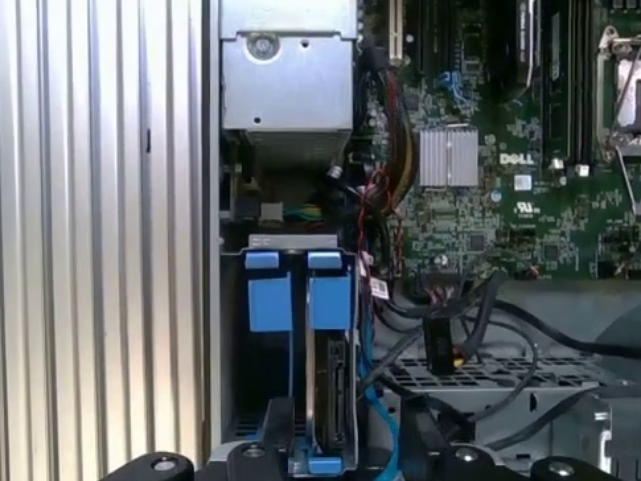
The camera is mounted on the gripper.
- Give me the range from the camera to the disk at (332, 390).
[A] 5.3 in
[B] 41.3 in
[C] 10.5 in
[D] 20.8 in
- [C] 10.5 in
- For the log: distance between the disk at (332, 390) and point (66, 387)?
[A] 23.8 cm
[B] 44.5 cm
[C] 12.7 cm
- [A] 23.8 cm
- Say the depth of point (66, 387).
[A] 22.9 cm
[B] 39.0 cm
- [B] 39.0 cm
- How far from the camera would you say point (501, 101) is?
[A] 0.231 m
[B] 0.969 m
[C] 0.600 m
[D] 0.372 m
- [D] 0.372 m
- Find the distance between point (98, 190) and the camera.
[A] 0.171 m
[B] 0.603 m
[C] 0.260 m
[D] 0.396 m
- [D] 0.396 m
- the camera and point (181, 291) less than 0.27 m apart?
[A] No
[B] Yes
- [A] No
